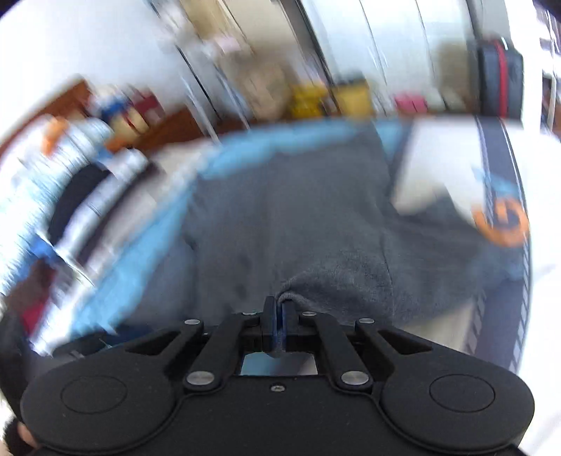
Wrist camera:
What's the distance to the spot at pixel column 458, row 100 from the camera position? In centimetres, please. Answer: 106.3 cm
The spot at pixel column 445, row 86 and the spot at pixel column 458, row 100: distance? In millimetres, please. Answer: 199 mm
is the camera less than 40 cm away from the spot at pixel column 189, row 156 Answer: no
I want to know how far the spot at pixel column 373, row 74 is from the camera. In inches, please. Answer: 52.4 in
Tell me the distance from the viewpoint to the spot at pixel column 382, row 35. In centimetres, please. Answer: 109.7 cm
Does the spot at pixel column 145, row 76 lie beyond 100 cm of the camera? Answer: yes
